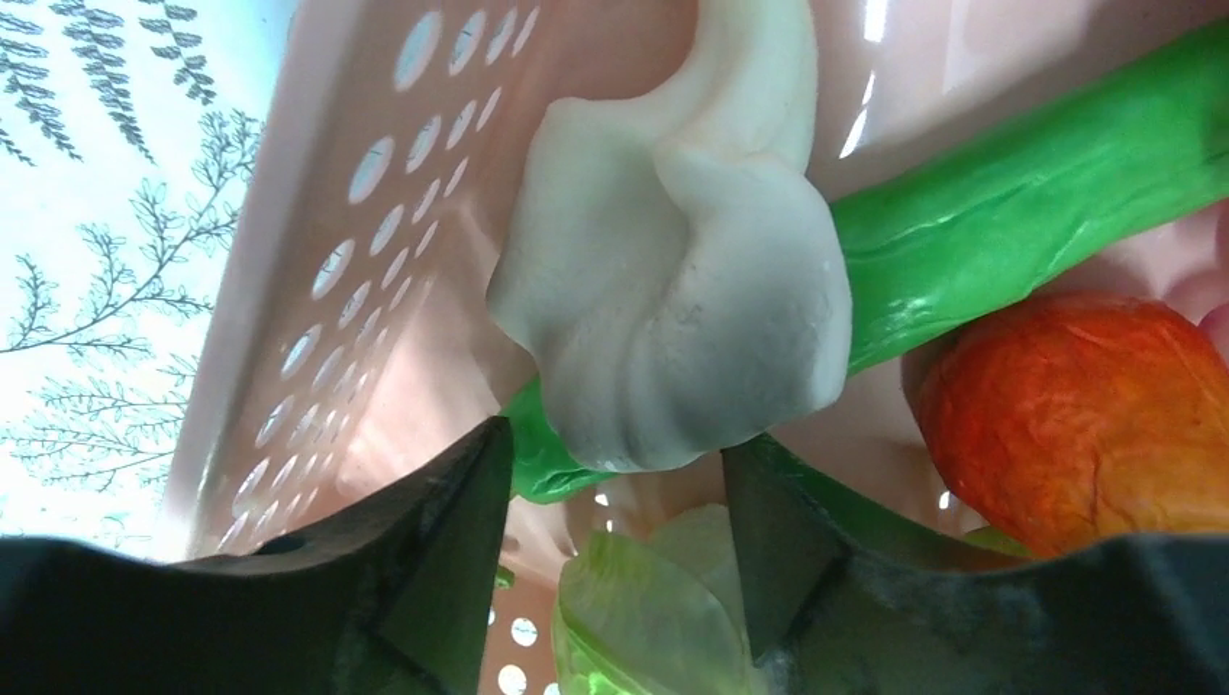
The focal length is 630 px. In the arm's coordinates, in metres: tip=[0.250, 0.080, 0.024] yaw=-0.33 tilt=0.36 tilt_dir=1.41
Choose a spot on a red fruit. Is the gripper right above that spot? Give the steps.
Red fruit: pixel (1073, 398)
Spot straight below the gripper: (622, 383)
Gap right in the picture ≈ 0.094 m
Gap up in the picture ≈ 0.019 m, after correcting for the viewing angle (in raw pixels, the point is below the landing spot)
Picture right, in the arm's axes = (cos(yaw), sin(yaw)) = (cos(-0.33), sin(-0.33)) = (0.946, -0.324)
Picture up, in the arm's axes = (-sin(yaw), cos(yaw)) = (0.324, 0.946)
Move = gap right × picture right + gap up × picture up = 0.094 × (0.946, -0.324) + 0.019 × (0.324, 0.946) = (0.095, -0.012) m
Goal = tip + move = (0.250, 0.080) + (0.095, -0.012) = (0.345, 0.068) m
Distance to move = √(0.095² + (-0.012)²) = 0.096 m
Lined up (within 0.02 m)? 0.096 ≥ 0.02, so no
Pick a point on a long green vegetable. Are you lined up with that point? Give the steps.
Long green vegetable: pixel (1107, 162)
Spot straight below the gripper: (622, 383)
Gap right in the picture ≈ 0.090 m
Gap up in the picture ≈ 0.065 m
Picture right, in the arm's axes = (cos(yaw), sin(yaw)) = (cos(-0.33), sin(-0.33)) = (0.946, -0.324)
Picture up, in the arm's axes = (-sin(yaw), cos(yaw)) = (0.324, 0.946)
Move = gap right × picture right + gap up × picture up = 0.090 × (0.946, -0.324) + 0.065 × (0.324, 0.946) = (0.106, 0.032) m
Goal = tip + move = (0.250, 0.080) + (0.106, 0.032) = (0.356, 0.112) m
Distance to move = √(0.106² + 0.032²) = 0.111 m
Lined up (within 0.02 m)? 0.111 ≥ 0.02, so no
